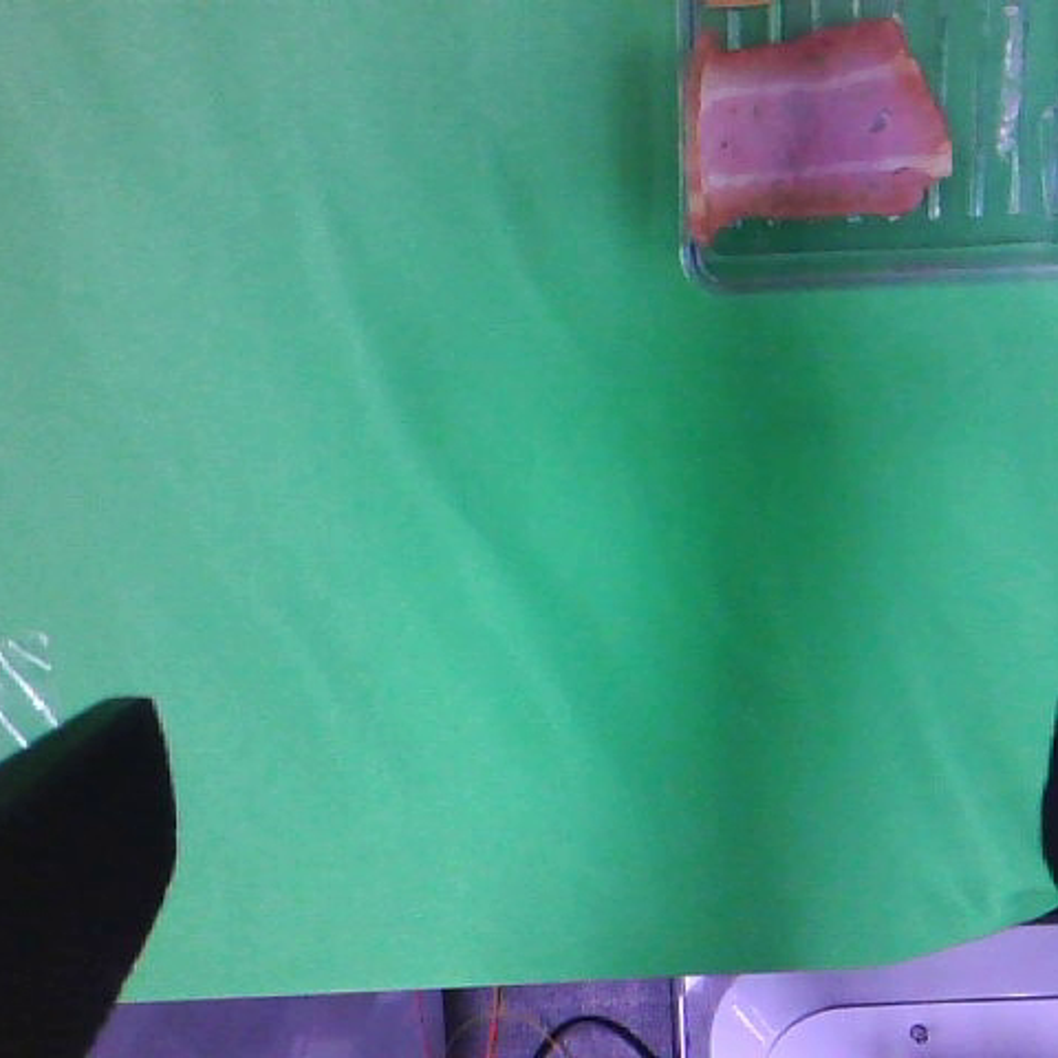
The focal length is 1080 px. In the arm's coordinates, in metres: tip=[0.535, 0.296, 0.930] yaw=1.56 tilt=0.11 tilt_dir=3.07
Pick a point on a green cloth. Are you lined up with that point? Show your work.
Green cloth: at (596, 618)
Going straight down, the gripper lands at: (591, 421)
Error right in the image: about 0.003 m
Error up in the image: about -0.059 m
Image right, in the arm's axes = (cos(yaw), sin(yaw)) = (cos(1.56), sin(1.56)) = (0.011, 1.000)
Image up, in the arm's axes = (-sin(yaw), cos(yaw)) = (-1.000, 0.011)
Move = error right * image right + error up * image up = 0.003 * (0.011, 1.000) + (-0.059) * (-1.000, 0.011) = (0.059, 0.002) m
Target = tip + move = (0.535, 0.296) + (0.059, 0.002) = (0.594, 0.298) m
Distance to move = sqrt(0.059^2 + 0.002^2) = 0.059 m
Lined up (within 0.02 m)? 0.059 >= 0.02, so no
